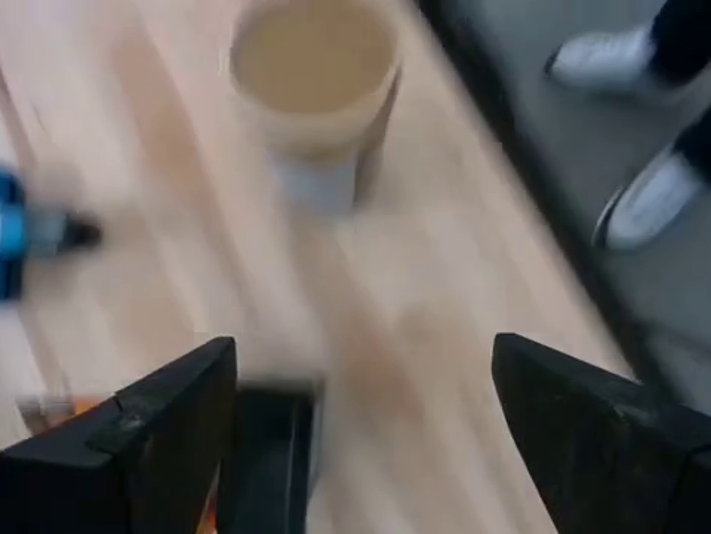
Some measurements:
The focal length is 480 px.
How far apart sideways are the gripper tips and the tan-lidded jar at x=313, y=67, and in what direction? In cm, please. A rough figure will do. left 1 centimeter
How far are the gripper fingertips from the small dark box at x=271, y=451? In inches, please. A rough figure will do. 3 inches
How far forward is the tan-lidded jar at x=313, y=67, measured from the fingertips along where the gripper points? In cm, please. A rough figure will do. 7 centimeters
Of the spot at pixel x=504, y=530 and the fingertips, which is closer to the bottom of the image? the spot at pixel x=504, y=530
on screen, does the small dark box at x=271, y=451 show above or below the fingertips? below
